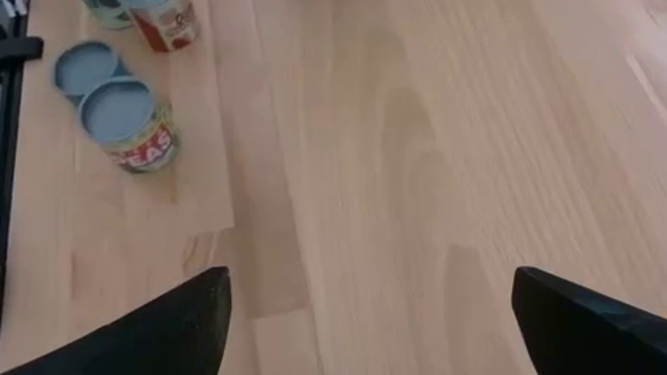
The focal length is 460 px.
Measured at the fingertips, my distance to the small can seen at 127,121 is 0.328 m.
